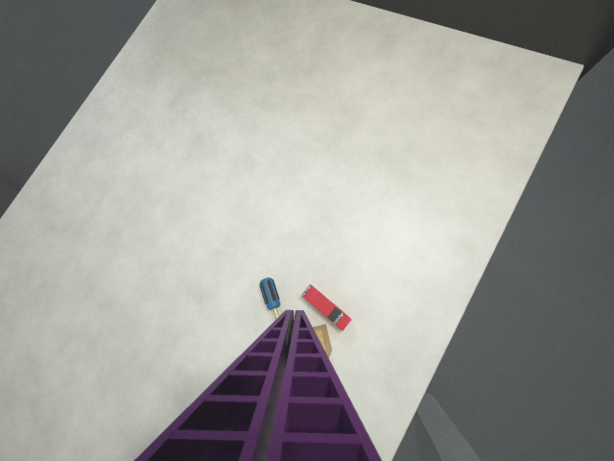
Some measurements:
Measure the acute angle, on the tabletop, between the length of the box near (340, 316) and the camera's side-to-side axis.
approx. 40°
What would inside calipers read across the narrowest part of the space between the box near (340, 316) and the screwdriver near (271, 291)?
approx. 3.4 cm
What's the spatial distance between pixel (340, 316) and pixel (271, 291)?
approx. 10.4 cm
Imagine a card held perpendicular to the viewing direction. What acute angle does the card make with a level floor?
approx. 16°
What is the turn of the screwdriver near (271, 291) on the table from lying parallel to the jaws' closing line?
approx. 69°
